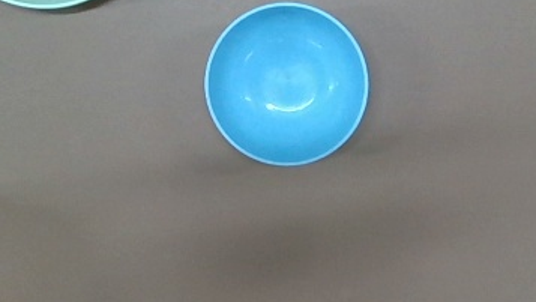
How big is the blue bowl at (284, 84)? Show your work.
Physical span ≈ 13.6 cm
Edges: (204, 84), (370, 84)
Span in the image = 370 - 204 = 166 px
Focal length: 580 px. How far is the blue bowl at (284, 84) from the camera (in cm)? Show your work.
Distance = focal length * physical span / span in the image = 580 * 13.6 / 166 = 47.5 cm
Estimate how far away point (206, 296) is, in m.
0.579
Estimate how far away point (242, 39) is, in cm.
48.5
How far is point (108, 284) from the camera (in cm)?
57.4
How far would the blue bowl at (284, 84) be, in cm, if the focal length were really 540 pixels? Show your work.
Distance = focal length * physical span / span in the image = 540 * 13.6 / 166 = 44.2 cm
